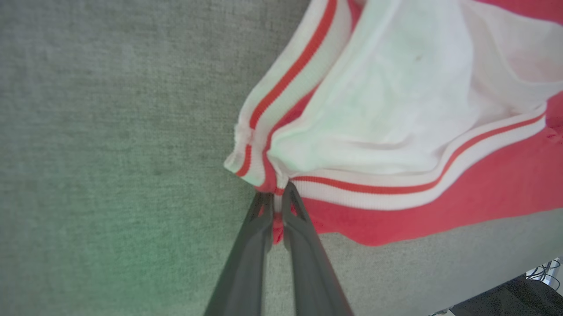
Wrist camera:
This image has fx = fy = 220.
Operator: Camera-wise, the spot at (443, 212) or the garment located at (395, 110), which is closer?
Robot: garment located at (395, 110)
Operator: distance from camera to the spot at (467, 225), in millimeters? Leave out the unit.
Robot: 163
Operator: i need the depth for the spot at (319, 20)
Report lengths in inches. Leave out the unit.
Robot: 3.1
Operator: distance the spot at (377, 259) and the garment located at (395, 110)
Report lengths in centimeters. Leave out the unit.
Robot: 10.1
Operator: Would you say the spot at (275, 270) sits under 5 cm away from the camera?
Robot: Nope.
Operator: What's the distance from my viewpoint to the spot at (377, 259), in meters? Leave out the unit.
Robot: 0.141
